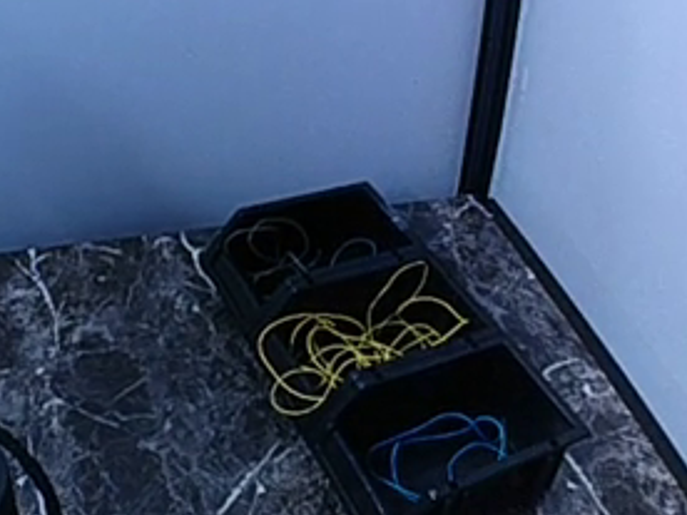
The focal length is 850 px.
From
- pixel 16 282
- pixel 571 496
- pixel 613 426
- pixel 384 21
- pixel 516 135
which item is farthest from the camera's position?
pixel 516 135

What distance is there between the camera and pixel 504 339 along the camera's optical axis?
2.268 feet

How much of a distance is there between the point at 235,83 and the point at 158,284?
0.751 feet

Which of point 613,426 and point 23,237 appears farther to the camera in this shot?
point 23,237

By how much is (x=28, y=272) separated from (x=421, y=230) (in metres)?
0.42

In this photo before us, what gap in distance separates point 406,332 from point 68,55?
42.5 cm

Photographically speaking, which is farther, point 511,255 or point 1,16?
point 511,255

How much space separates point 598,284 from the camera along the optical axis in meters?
0.84

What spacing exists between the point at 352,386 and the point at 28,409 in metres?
0.28

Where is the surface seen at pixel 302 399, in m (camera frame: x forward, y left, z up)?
(0.666, 0.031, -0.111)

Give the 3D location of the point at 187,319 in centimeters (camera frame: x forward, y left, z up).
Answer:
(79.3, 14.6, -5.9)

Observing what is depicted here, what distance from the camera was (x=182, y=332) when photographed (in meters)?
0.78

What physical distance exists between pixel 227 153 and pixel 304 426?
1.247 ft

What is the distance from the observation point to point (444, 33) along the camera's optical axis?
36.84 inches

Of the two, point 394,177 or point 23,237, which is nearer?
point 23,237

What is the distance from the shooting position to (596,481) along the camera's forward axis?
0.68m

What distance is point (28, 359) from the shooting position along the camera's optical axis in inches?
28.67

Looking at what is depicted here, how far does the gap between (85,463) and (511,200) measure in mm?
582

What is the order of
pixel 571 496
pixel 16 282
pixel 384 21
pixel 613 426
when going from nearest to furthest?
pixel 571 496
pixel 613 426
pixel 16 282
pixel 384 21

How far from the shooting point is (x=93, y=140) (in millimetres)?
864

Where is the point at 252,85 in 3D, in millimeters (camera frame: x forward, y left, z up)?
(893, 94, 182)

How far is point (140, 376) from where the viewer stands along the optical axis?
727 millimetres

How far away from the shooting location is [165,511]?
24.36 inches
